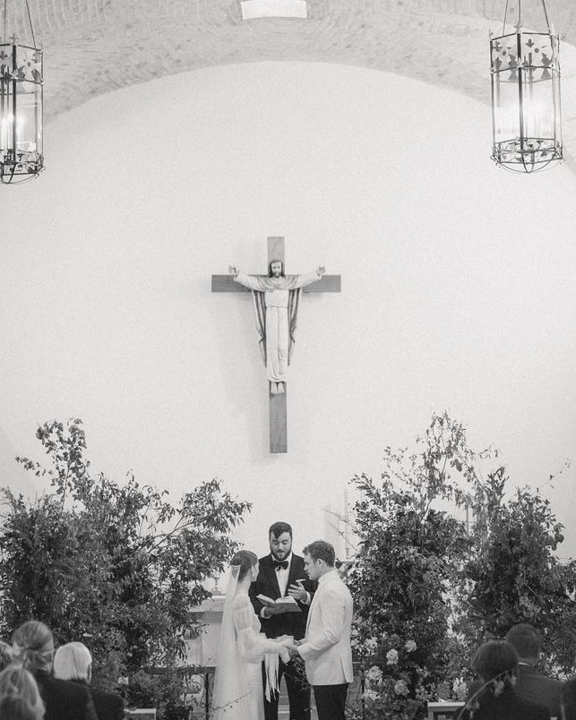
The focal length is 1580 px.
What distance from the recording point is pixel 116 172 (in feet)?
50.3

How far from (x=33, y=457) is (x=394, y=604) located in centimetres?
656

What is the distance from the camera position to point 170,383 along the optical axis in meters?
15.2

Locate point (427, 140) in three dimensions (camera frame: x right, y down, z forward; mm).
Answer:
(1361, -2142, 15390)

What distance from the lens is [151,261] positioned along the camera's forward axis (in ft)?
50.2

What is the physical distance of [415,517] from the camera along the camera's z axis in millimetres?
9342

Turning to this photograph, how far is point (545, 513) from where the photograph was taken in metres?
9.72

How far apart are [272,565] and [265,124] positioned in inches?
206

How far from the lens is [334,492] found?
592 inches

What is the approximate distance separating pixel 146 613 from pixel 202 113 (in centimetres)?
720

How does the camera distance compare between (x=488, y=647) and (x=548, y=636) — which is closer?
(x=488, y=647)

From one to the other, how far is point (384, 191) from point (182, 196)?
77.6 inches

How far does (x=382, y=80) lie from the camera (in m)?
15.4

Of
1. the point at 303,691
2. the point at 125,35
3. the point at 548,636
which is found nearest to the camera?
the point at 548,636

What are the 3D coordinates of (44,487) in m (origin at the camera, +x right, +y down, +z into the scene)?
(-2.34, 1.22, 15.15)

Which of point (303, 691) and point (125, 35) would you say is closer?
point (303, 691)

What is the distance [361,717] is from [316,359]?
21.0ft

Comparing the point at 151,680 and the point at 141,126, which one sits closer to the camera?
the point at 151,680

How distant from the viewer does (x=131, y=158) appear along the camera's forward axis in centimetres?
1536

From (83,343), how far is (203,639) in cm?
312

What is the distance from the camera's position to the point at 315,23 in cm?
1431

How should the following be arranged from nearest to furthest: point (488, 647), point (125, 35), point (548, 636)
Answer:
point (488, 647) → point (548, 636) → point (125, 35)

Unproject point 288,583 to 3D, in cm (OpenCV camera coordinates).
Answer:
(0, 166, 1182)
